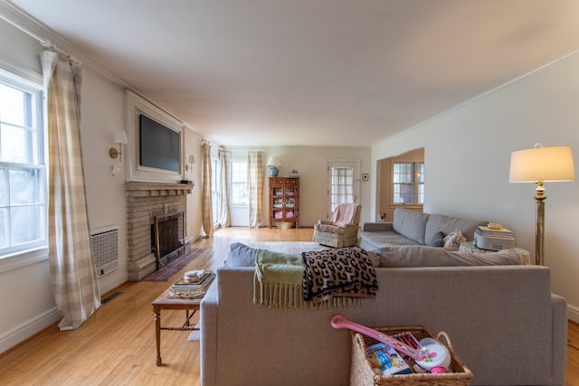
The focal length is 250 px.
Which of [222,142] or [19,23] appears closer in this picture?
[19,23]

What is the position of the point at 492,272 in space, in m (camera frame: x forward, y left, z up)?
(1.46, -1.17, -0.46)

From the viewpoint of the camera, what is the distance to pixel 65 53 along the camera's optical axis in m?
2.12

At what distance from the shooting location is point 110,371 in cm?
166

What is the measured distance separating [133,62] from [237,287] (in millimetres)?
2402

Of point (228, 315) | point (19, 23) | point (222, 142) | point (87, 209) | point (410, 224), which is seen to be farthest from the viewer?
point (222, 142)

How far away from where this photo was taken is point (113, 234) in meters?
2.85

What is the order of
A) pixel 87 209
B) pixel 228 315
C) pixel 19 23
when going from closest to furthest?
1. pixel 228 315
2. pixel 19 23
3. pixel 87 209

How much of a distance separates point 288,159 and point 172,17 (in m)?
5.56

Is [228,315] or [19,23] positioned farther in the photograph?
[19,23]

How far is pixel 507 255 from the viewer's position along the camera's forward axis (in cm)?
163

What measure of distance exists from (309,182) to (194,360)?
5868 mm

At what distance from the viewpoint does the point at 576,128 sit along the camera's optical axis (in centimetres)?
221

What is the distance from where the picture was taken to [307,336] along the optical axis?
1.42 m

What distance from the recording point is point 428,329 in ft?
4.62

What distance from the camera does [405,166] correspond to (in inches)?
278

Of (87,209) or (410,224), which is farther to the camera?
(410,224)

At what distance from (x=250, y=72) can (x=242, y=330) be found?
2308 mm

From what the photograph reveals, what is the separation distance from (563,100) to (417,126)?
2.50 m

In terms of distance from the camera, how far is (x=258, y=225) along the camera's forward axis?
7168mm

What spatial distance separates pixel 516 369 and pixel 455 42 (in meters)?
2.30

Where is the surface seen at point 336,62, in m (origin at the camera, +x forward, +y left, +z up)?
(2.35, -0.44, 1.22)

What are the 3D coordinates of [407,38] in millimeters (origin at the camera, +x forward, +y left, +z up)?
(1976, -926, 1214)
